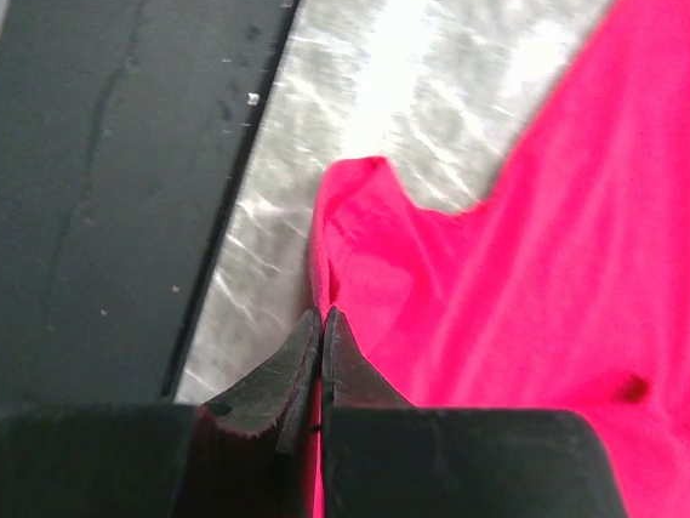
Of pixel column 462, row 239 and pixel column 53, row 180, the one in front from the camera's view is pixel column 53, row 180.
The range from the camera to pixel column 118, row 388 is 24.3 cm.
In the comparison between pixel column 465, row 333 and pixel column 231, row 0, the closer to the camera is pixel column 231, row 0.
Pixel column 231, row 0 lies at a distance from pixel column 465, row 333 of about 22.0 cm.
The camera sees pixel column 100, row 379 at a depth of 24.0 cm.
